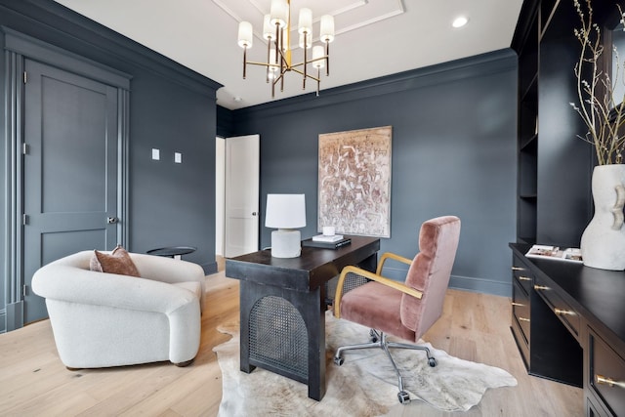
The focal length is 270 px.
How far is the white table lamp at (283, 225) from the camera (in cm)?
163.7
